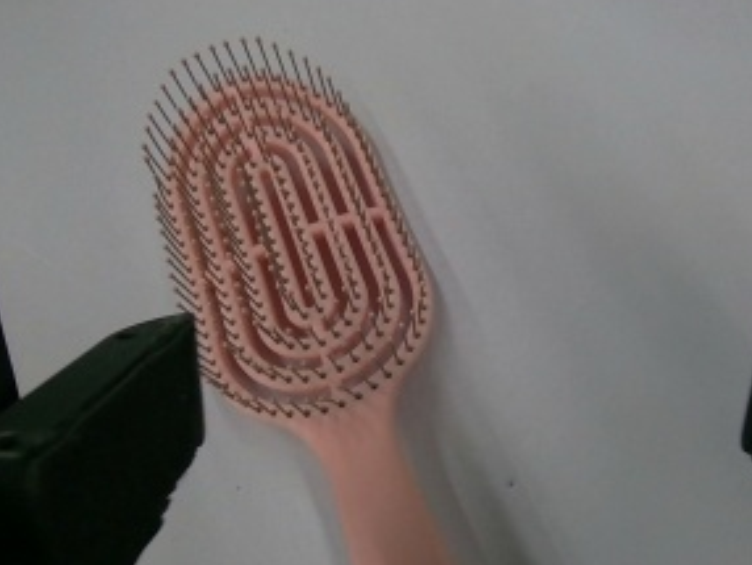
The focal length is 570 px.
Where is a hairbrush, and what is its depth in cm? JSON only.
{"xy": [301, 279], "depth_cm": 16.9}
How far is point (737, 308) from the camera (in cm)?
17.1
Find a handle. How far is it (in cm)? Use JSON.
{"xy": [393, 542], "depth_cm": 13.7}
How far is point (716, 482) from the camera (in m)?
0.154
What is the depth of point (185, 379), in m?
0.085
